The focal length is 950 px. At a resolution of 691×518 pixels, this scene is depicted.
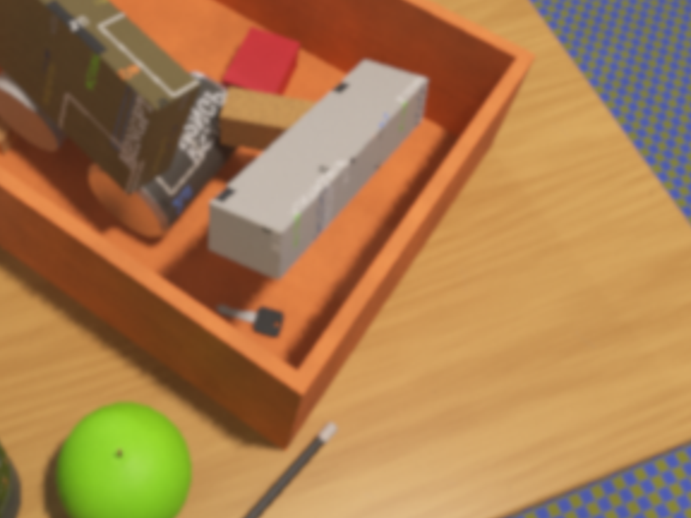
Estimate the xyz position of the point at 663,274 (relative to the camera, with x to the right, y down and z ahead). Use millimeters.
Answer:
(233, 9, 755)

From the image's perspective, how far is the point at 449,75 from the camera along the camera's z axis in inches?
28.70

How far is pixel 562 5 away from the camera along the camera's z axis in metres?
1.717

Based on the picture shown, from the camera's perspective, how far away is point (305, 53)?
0.801 meters

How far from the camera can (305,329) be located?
0.692 m

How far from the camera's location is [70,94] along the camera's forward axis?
60.9 centimetres

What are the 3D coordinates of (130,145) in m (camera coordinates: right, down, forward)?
(-0.137, -0.072, 0.597)

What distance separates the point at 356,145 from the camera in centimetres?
59.8

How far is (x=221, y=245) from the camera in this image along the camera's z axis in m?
0.558

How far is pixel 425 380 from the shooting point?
2.270ft

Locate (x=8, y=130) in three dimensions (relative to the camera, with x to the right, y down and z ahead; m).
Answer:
(-0.260, -0.098, 0.706)

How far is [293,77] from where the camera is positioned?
0.788m
